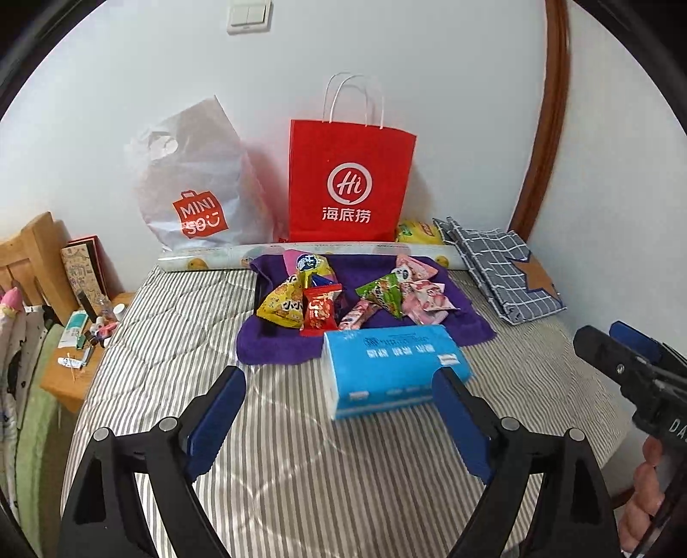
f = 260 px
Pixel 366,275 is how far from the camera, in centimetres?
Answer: about 48.4 cm
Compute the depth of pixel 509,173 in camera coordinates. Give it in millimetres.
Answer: about 586 mm
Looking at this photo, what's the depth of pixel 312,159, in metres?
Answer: about 0.427 m
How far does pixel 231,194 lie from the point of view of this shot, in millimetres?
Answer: about 404 mm
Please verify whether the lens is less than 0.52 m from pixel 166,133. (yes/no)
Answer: yes
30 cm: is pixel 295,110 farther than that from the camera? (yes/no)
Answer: yes
